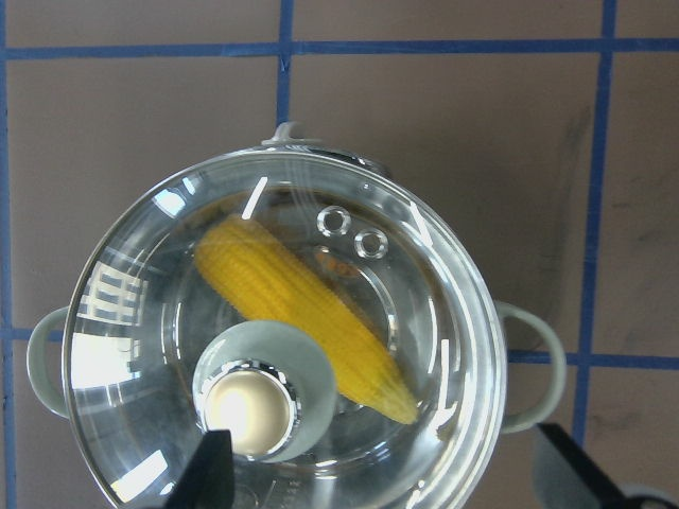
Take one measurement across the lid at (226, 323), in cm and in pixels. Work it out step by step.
Physical size ≈ 23.3 cm
Endpoints: (68, 323), (498, 323)
Size in the image = 498 − 68 = 430 px
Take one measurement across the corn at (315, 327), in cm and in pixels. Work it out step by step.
Physical size ≈ 17.9 cm
Endpoints: (208, 231), (415, 418)
Size in the image = √((415 − 208)² + (418 − 231)²) = 279 px
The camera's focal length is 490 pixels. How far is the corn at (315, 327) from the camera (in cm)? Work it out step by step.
Depth = focal length × physical size ÷ size in the image = 490 × 17.9 ÷ 279 = 31.4 cm
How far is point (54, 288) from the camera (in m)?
0.419
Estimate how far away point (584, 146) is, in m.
0.370
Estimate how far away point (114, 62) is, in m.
0.400
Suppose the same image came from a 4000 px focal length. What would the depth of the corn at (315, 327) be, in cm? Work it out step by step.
Depth = focal length × physical size ÷ size in the image = 4000 × 17.9 ÷ 279 = 256.6 cm
